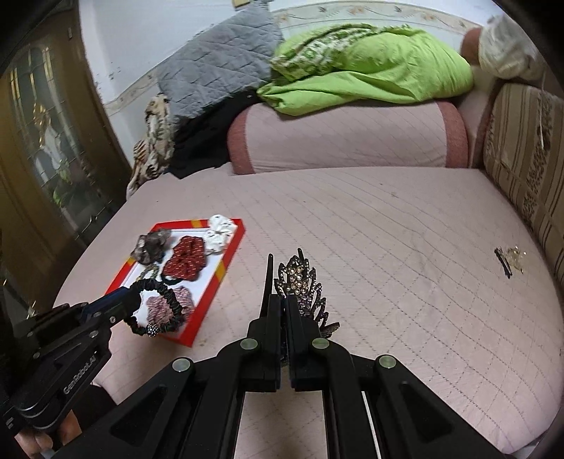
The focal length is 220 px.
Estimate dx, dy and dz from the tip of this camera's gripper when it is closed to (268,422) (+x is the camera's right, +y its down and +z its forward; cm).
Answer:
(-1.2, 16.4, 5.4)

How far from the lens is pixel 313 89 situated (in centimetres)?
49.3

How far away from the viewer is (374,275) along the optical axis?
0.993 feet

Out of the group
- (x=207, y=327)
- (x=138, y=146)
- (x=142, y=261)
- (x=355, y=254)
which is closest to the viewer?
(x=207, y=327)

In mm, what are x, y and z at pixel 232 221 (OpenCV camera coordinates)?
(-94, -45, 436)

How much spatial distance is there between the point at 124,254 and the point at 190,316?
38.6cm

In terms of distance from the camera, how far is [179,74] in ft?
1.982

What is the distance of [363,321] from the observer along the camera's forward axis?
0.256 m

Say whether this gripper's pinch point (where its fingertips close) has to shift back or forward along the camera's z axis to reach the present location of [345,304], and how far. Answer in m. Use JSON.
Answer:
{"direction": "forward", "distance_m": 0.153}

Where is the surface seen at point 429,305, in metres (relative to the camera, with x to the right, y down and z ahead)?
(0.208, 0.085, 0.237)

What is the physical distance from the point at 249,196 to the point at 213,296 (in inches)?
12.03

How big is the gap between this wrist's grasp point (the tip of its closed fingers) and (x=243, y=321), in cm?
19.1

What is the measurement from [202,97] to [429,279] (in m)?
0.911

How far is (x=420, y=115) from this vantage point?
0.444 metres

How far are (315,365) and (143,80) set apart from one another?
1373mm

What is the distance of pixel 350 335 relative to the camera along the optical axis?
0.808 feet

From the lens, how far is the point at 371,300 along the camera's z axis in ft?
0.903

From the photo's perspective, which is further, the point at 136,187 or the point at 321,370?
the point at 136,187

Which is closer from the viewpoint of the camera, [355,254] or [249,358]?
[249,358]

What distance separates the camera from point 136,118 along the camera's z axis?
93.7cm

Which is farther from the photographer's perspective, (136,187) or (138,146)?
(136,187)

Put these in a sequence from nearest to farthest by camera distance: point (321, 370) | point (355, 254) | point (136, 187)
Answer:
point (321, 370), point (355, 254), point (136, 187)

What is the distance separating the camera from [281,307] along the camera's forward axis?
11.4 cm

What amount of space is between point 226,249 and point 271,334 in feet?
0.993

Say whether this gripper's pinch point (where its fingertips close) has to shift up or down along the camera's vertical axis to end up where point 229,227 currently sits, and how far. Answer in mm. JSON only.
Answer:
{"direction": "up", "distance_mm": 67}

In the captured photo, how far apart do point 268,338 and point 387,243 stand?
0.320m

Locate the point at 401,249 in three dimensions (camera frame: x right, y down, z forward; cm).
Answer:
(20.6, 0.9, 32.1)
